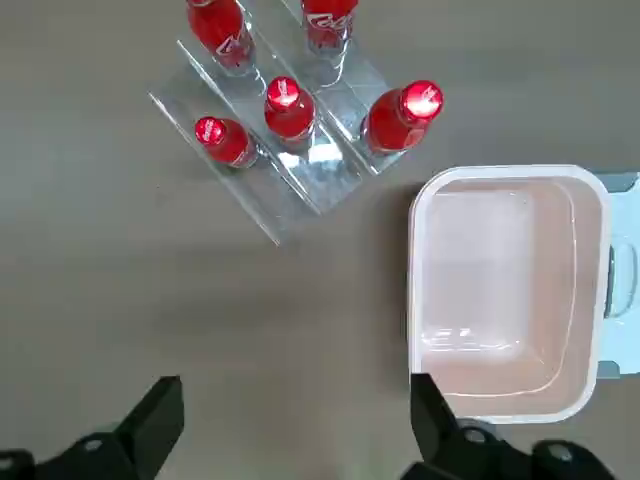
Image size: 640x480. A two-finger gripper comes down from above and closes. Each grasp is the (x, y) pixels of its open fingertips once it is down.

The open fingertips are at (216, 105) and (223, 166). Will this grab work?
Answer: Yes

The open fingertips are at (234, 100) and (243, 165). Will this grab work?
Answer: No

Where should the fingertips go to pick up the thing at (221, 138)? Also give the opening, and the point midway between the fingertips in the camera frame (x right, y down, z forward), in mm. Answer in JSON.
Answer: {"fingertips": [[212, 164], [233, 112]], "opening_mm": 58, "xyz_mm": [-104, -109, 408]}

